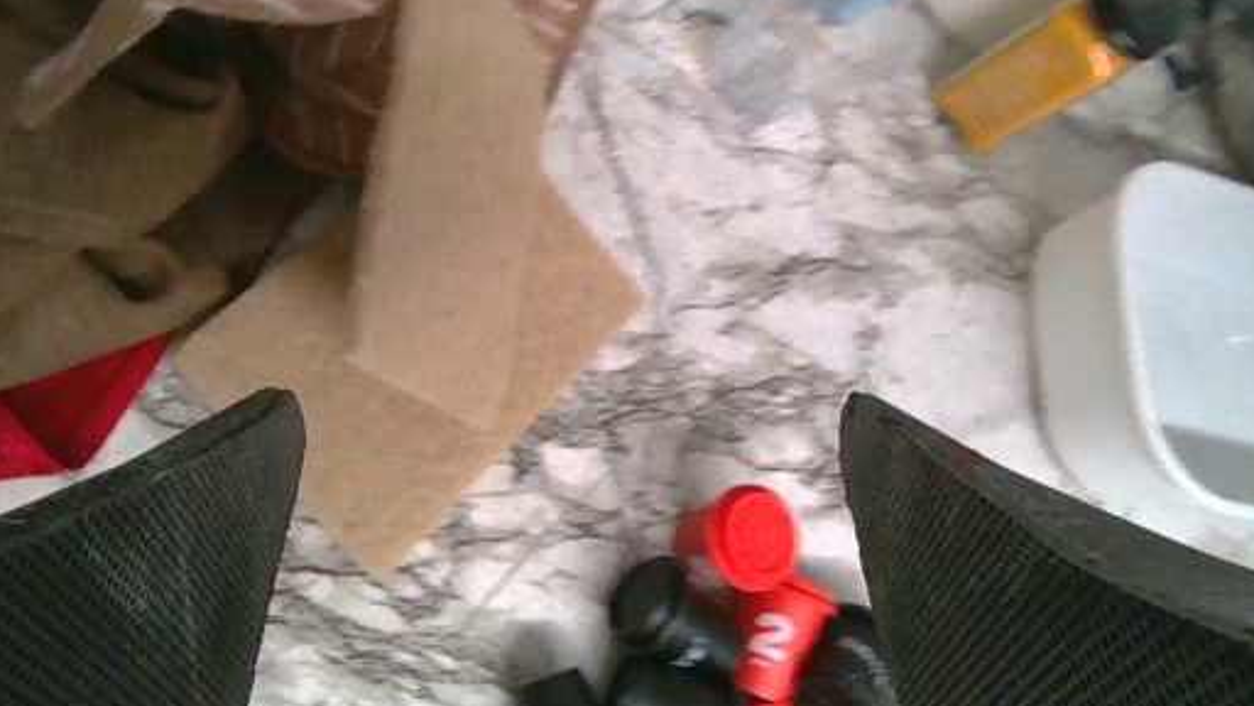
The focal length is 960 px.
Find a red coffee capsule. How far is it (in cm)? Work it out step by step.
Location: (782, 621)
Endpoints: (742, 690), (800, 580)
Size in pixels = sqrt((800 - 742)^2 + (690 - 580)^2) = 124 px
True size: about 4.4 cm
Distance from the camera = focal length * true size / size in pixels = 960 * 4.4 / 124 = 34.1 cm
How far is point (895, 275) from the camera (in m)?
0.446
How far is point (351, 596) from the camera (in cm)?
31.4
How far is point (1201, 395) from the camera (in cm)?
50.3
